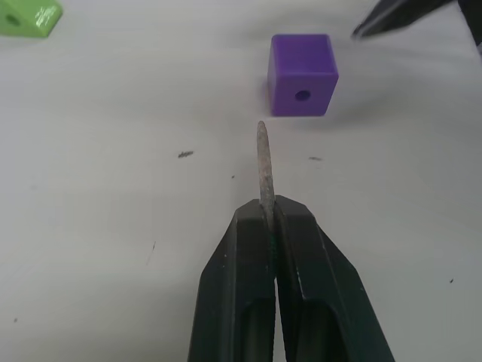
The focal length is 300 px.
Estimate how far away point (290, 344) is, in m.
0.064
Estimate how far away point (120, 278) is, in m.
0.108
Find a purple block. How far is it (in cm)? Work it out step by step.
Position in the image: (302, 73)
Edge pixels: (303, 34), (303, 116)
Size in pixels = 116 - 34 = 82 px
Actual size: about 3.8 cm
Distance from the camera = focal length * actual size / size in pixels = 300 * 3.8 / 82 = 13.9 cm
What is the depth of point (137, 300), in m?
0.104
